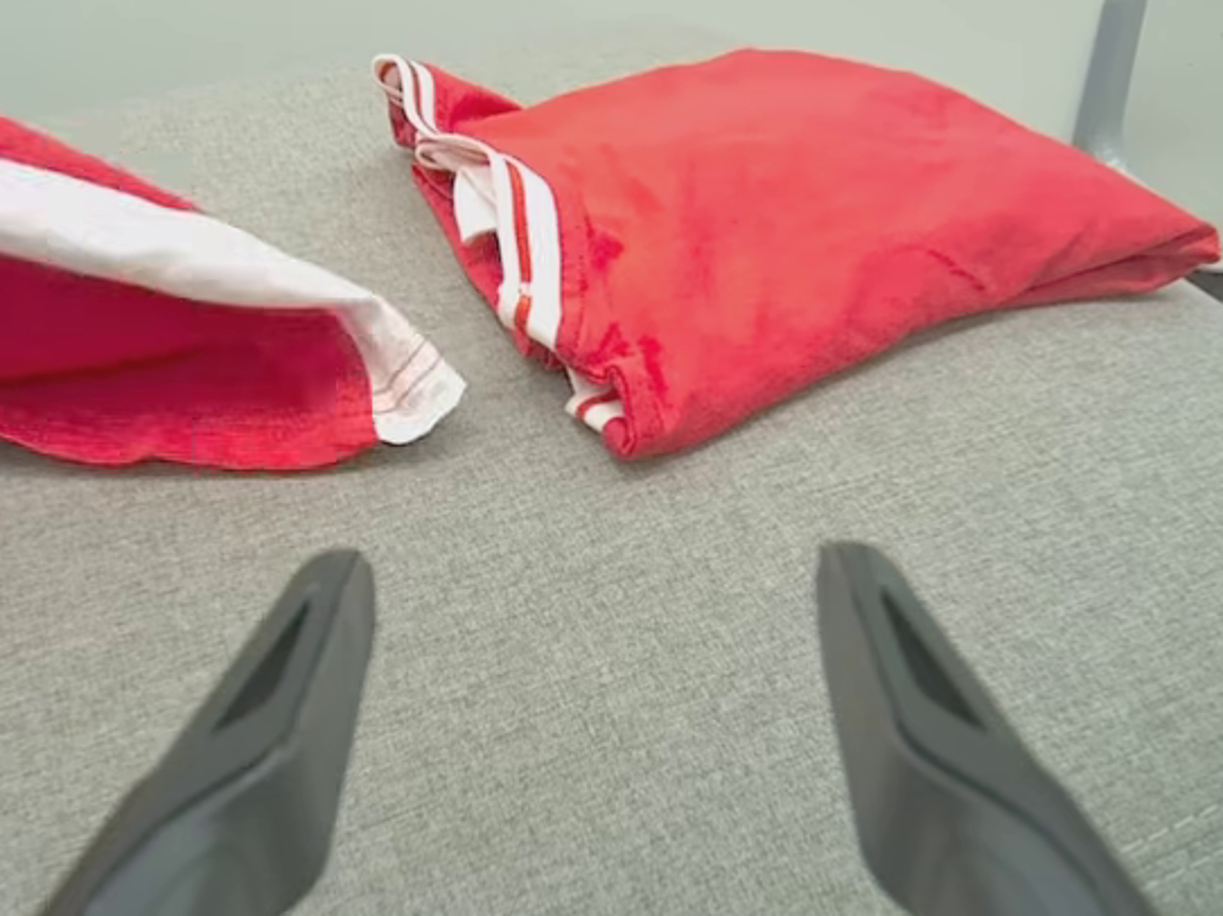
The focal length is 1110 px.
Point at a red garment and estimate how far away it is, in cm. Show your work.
Location: (748, 210)
Endpoints: (460, 258), (1218, 244)
Span in the image = sqrt((1218 - 460)**2 + (258 - 244)**2) = 758 px
Real span ~ 22.9 cm
Distance from the camera = focal length * real span / span in the image = 1110 * 22.9 / 758 = 33.5 cm
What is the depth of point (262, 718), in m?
0.086
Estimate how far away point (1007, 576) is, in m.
0.250
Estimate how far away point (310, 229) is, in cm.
35.7
